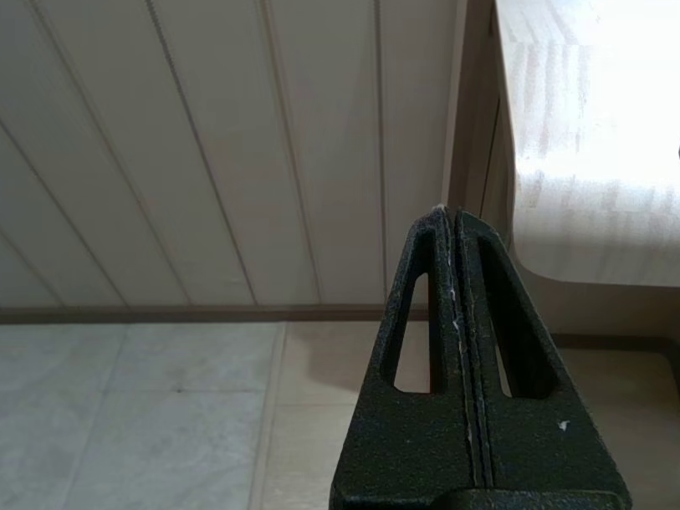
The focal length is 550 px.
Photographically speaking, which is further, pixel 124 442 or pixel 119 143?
pixel 124 442

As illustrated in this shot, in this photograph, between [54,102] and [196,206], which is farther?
[196,206]

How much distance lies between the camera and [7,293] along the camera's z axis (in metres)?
1.200

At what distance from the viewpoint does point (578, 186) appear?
0.826 ft

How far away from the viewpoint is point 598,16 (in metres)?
0.329

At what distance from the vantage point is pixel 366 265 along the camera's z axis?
97.7cm

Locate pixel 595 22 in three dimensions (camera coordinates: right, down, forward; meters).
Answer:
(0.163, -0.148, 0.326)

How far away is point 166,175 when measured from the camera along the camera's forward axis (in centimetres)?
83.3

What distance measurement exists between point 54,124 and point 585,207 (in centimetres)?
73.7

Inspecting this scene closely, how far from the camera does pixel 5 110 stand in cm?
76.1

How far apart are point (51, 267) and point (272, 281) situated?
1.373 ft

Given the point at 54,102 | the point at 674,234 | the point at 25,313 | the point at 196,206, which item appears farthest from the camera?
the point at 25,313

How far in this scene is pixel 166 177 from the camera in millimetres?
837

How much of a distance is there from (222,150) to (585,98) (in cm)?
57.8

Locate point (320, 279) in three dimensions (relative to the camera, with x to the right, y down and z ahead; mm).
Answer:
(-34, 45, 1036)

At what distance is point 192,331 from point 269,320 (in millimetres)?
164

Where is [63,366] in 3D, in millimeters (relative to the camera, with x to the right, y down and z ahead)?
(-560, 228, 1182)

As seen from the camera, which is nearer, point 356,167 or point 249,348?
point 356,167

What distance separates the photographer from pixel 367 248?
93.7 cm

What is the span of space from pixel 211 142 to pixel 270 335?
50.7 cm

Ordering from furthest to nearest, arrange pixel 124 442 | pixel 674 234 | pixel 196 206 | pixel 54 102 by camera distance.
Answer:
pixel 124 442
pixel 196 206
pixel 54 102
pixel 674 234

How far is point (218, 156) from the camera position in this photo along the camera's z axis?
78.6 cm

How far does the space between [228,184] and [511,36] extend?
57.6 cm
